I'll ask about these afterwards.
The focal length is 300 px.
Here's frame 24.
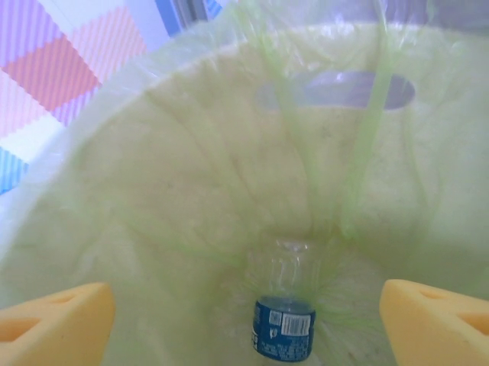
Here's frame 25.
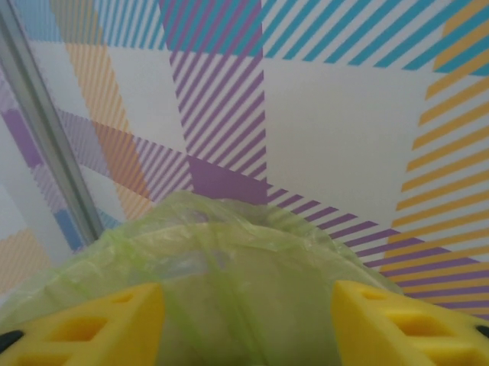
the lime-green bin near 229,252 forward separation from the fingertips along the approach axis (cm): 12.8
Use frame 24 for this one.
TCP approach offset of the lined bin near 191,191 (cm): 11.5
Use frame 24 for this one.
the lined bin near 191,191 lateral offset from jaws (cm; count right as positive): -3.6
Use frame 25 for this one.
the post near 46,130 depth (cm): 42.3
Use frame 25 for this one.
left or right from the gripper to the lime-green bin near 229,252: left
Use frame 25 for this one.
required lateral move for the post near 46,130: left
